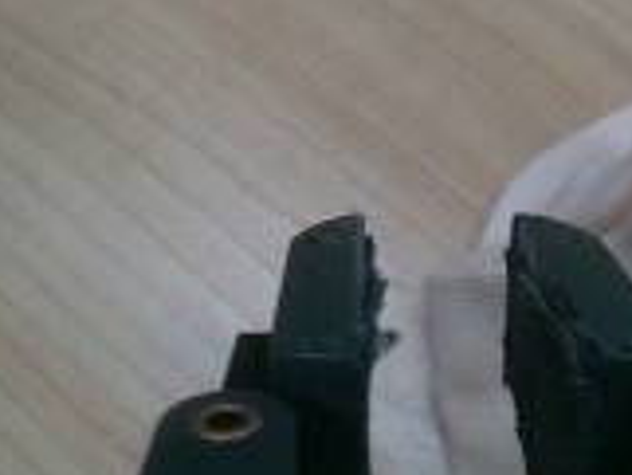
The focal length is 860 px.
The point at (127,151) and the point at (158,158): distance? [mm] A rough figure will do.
7 mm.
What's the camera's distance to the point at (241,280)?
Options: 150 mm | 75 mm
150 mm
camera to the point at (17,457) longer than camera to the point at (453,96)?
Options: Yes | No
No
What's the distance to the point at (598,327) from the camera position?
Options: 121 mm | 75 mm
75 mm
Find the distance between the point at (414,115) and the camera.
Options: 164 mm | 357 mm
164 mm
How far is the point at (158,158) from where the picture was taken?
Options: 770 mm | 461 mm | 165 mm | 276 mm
165 mm
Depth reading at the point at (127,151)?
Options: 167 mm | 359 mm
167 mm
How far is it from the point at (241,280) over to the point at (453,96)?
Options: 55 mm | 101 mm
55 mm
